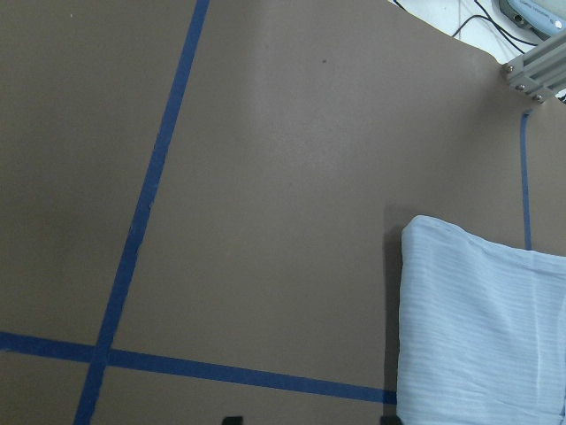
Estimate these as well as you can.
In the comparison between point [217, 399] and point [503, 287], the closer to the camera is point [217, 399].
Measured from the camera, point [80, 226] is 10.3 inches away.
The z-distance from the camera to point [427, 56] is 18.0 inches.
Measured point to point, point [378, 110] and point [503, 287] are 8.5 inches apart.
Point [445, 378] lies at roughly 13.3 inches from the camera.
From the viewpoint of this photo, point [454, 289] is 14.8 inches away.
By my estimate, point [378, 110] is 15.9 inches from the camera.
